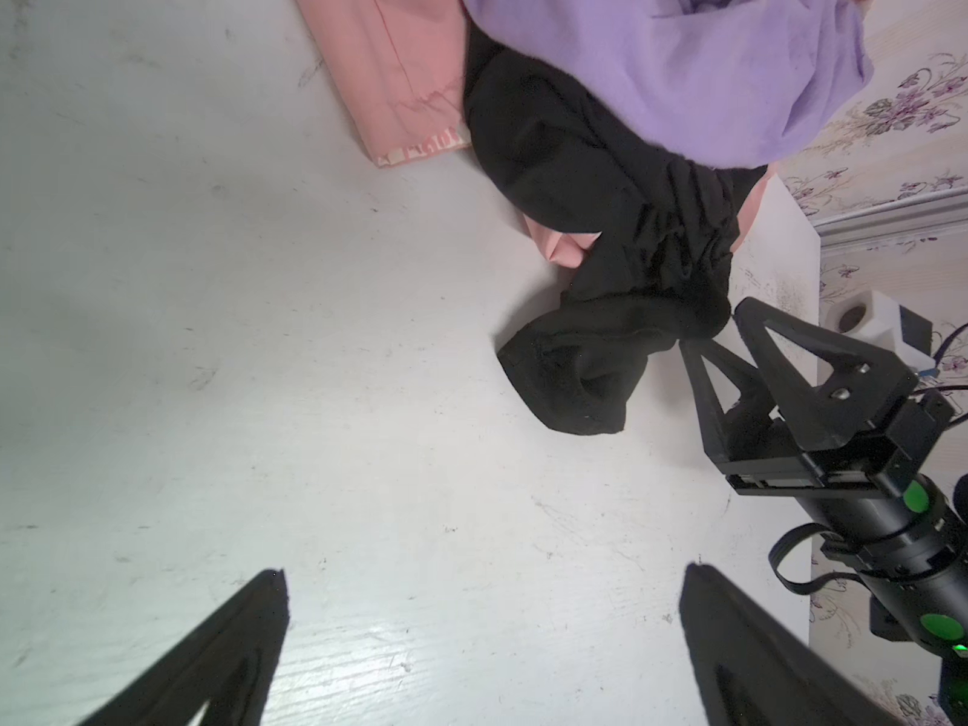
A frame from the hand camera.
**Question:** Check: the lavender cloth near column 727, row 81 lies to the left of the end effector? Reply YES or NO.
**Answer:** NO

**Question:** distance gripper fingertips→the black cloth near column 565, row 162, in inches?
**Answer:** 6.4

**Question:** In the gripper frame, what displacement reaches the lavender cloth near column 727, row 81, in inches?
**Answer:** right: 4.7, up: 4.4, forward: 6.8

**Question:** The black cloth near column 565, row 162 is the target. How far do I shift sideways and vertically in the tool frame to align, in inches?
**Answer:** right: 1.5, up: 3.1

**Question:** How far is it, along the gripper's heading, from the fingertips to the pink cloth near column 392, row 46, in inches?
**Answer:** 5.5

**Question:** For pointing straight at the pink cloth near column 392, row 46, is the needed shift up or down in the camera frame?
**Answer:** up

